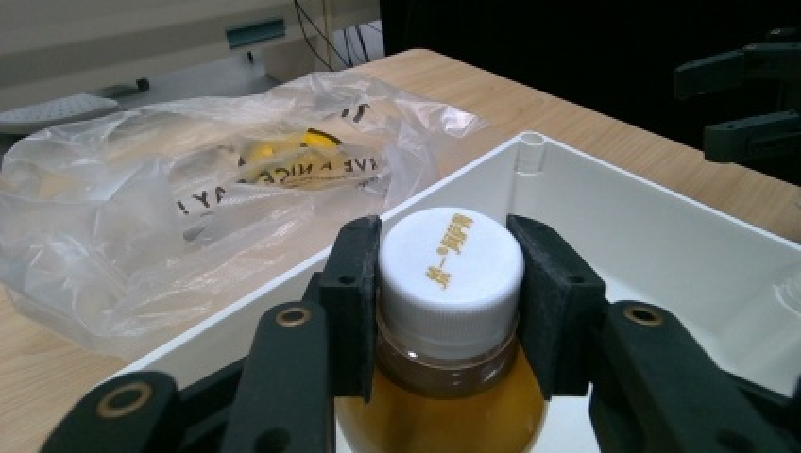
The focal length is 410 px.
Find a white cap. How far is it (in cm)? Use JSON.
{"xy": [460, 308], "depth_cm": 7.7}
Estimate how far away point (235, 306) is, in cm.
18.0
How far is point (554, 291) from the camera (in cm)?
7.4
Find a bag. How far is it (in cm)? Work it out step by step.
Location: (170, 201)
Edge pixels: (8, 289), (376, 80)
Span in pixels = sqrt((376 - 8)^2 + (289 - 80)^2) = 423 px
Physical span ≈ 27.6 cm
Depth = focal length * physical span / span in pixels = 410 * 27.6 / 423 = 26.8 cm
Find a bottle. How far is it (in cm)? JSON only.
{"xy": [458, 401], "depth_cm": 8.6}
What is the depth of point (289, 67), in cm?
186.1
